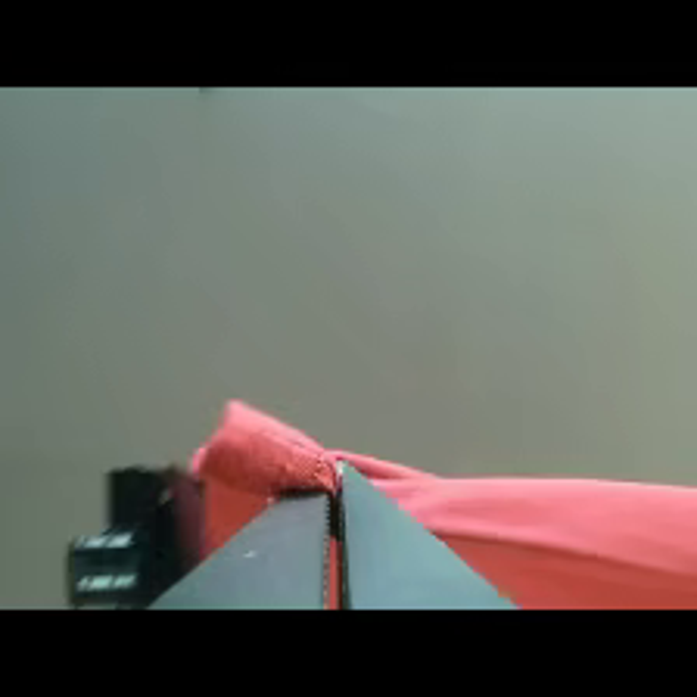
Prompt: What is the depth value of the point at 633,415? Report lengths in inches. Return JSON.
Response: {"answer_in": 14.4}

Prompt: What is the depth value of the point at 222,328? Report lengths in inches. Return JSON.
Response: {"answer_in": 13.1}

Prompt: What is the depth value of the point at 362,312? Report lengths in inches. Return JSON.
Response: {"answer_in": 13.7}

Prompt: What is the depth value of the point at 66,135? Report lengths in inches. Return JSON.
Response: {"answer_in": 13.2}

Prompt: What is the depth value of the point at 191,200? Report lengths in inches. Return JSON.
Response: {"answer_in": 13.5}

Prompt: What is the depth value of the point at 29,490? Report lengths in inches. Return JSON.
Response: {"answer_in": 12.0}

